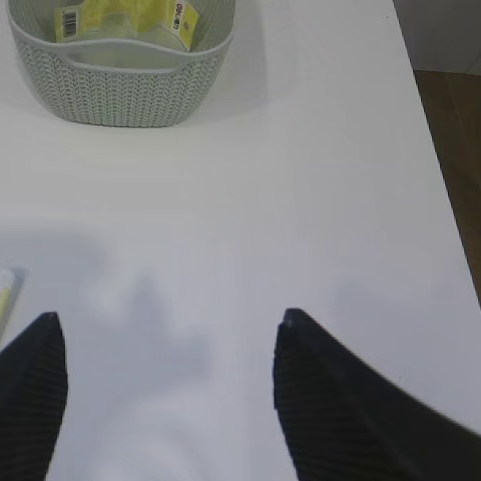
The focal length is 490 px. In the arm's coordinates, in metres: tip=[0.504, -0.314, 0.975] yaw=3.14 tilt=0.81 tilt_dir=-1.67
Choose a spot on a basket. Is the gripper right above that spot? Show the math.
Basket: pixel (152, 85)
Where the gripper would land: (131, 381)
Gap right in the image ≈ 0.010 m
Gap up in the image ≈ 0.185 m
Image right, in the arm's axes = (cos(yaw), sin(yaw)) = (cos(3.14), sin(3.14)) = (-1.000, 0.002)
Image up, in the arm's axes = (-sin(yaw), cos(yaw)) = (-0.002, -1.000)
Move = gap right · image right + gap up · image up = 0.010 · (-1.000, 0.002) + 0.185 · (-0.002, -1.000) = (-0.010, -0.185) m
New position = tip + move = (0.504, -0.314) + (-0.010, -0.185) = (0.494, -0.499) m
Distance to move = √((-0.010)² + (-0.185)²) = 0.185 m
Lined up (within 0.02 m)? 0.185 ≥ 0.02, so no
